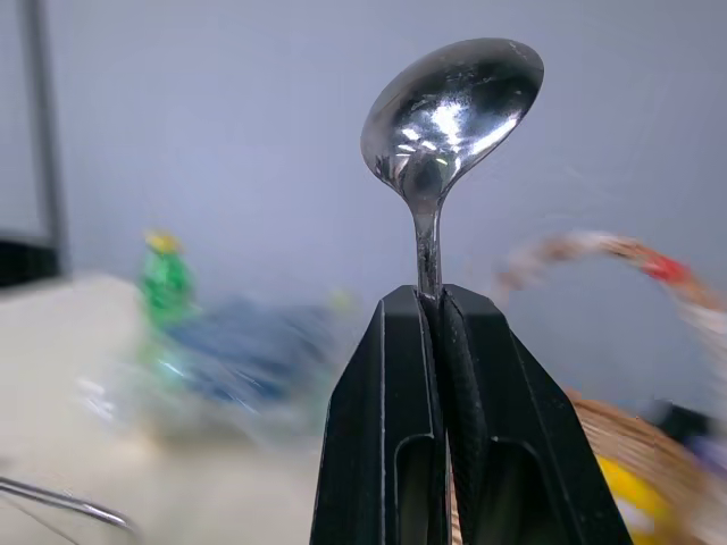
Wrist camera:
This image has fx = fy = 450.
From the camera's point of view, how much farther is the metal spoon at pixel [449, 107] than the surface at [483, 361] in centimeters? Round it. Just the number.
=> 4
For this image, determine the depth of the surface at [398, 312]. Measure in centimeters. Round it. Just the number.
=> 8
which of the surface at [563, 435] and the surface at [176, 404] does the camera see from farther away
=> surface at [176, 404]
